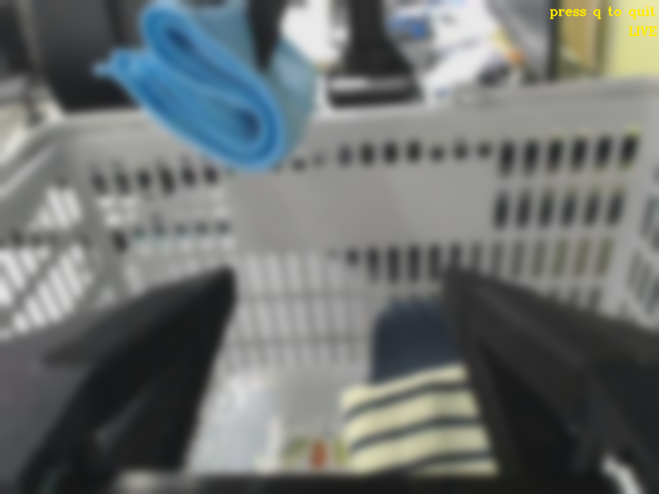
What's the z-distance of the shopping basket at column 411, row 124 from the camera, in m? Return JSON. {"value_m": 0.373}
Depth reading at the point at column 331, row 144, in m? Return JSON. {"value_m": 0.379}
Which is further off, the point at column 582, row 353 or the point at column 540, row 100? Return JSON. {"value": "point at column 540, row 100"}
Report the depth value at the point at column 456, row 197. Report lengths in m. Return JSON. {"value_m": 0.395}
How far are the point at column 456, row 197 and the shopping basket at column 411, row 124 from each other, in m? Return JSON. {"value_m": 0.054}
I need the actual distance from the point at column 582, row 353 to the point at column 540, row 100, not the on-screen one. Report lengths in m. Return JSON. {"value_m": 0.314}
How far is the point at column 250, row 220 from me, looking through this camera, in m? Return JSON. {"value_m": 0.399}
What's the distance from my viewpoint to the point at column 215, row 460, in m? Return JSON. {"value_m": 0.397}
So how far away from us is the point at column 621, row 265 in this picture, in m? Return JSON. {"value_m": 0.416}
